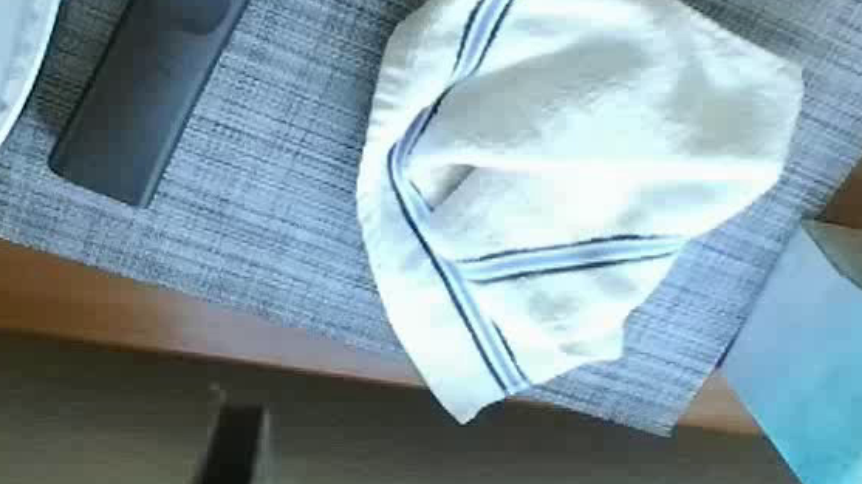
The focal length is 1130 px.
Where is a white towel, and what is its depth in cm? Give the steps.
Pixel: (579, 110)
Edges: (392, 321), (678, 2)
Apparent size = sqrt((678 - 392)^2 + (321 - 2)^2) = 428 px
Actual size ≈ 21.6 cm
Depth = focal length * actual size / apparent size = 1130 * 21.6 / 428 = 57.0 cm
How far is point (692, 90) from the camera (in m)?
0.558
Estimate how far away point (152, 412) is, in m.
0.693
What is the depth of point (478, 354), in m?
0.648
